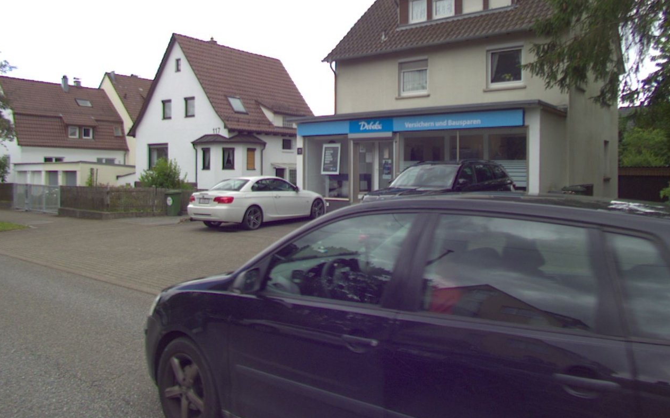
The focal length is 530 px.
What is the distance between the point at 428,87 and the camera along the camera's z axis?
1798 centimetres

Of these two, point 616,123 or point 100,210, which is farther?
point 616,123

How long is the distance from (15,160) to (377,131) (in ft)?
128

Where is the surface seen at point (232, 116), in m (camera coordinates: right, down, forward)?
(-5.73, -5.08, 29.27)

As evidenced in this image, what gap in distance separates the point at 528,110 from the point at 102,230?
39.8ft

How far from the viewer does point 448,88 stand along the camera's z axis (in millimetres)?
17559

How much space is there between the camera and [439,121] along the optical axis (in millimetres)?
15012

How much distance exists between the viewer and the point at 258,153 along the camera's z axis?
2982 cm

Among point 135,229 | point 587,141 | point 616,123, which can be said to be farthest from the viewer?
point 616,123

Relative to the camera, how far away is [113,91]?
169 feet

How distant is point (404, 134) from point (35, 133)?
39.3 meters

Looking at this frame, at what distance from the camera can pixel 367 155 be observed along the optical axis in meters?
17.3

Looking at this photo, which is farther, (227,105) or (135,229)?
(227,105)

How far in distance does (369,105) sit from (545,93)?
6.22 m

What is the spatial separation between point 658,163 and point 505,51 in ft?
67.0

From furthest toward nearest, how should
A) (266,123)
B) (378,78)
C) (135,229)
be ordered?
(266,123)
(378,78)
(135,229)

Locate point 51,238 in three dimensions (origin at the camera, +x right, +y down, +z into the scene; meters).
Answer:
(-7.43, 0.73, 13.71)

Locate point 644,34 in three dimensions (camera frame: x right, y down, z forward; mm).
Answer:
(6324, -3488, 10759)

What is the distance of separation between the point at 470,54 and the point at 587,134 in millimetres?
4563

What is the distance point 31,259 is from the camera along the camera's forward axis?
10.5 metres

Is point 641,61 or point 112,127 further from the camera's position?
point 112,127

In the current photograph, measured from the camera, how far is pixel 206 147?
28.8 m

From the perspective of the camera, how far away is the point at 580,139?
16.5m
